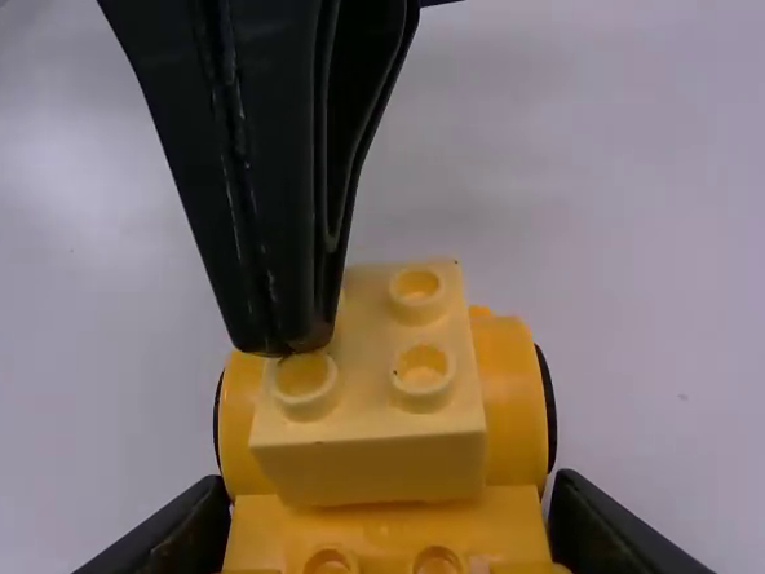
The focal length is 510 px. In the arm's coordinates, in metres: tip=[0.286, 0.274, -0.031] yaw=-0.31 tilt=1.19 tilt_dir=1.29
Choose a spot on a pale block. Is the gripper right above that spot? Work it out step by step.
Pale block: pixel (375, 451)
Spot straight below the gripper: (391, 502)
Gap right in the image ≈ -0.001 m
Gap up in the image ≈ -0.004 m
Image right, in the arm's axes = (cos(yaw), sin(yaw)) = (cos(-0.31), sin(-0.31)) = (0.952, -0.305)
Image up, in the arm's axes = (-sin(yaw), cos(yaw)) = (0.305, 0.952)
Move = gap right × image right + gap up × image up = -0.001 × (0.952, -0.305) + (-0.004) × (0.305, 0.952) = (-0.002, -0.004) m
Goal = tip + move = (0.286, 0.274) + (-0.002, -0.004) = (0.284, 0.270) m
Length of the move = √((-0.002)² + (-0.004)²) = 0.004 m
Lined up (within 0.02 m)? 0.004 < 0.02, so yes
